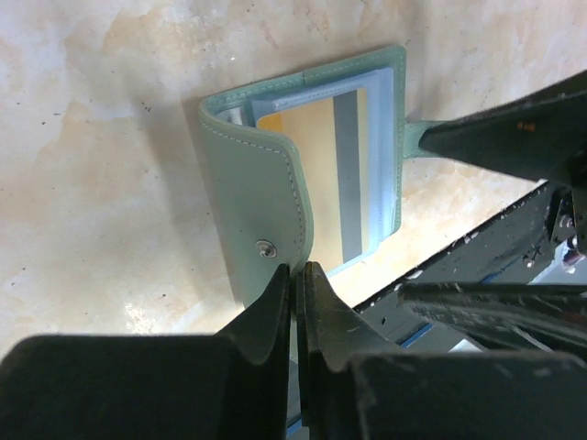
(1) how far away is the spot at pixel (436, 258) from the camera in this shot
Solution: 291 mm from the camera.
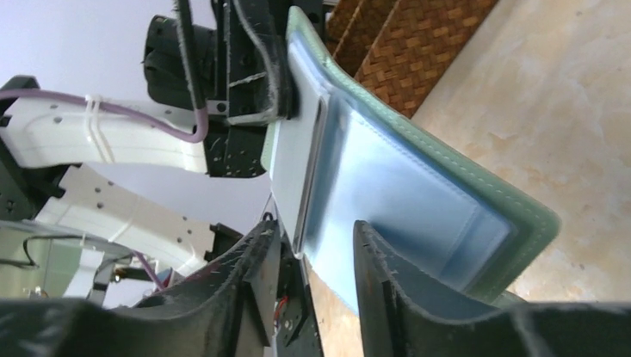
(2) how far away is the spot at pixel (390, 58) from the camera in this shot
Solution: 337 mm from the camera.
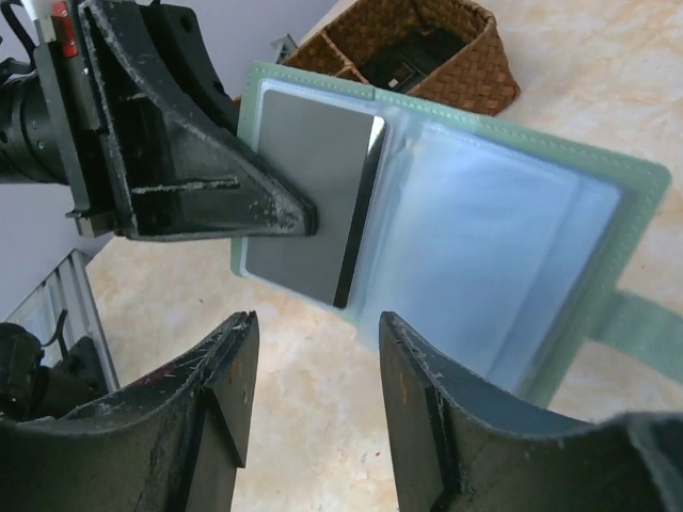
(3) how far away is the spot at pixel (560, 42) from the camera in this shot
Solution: 433 mm from the camera.
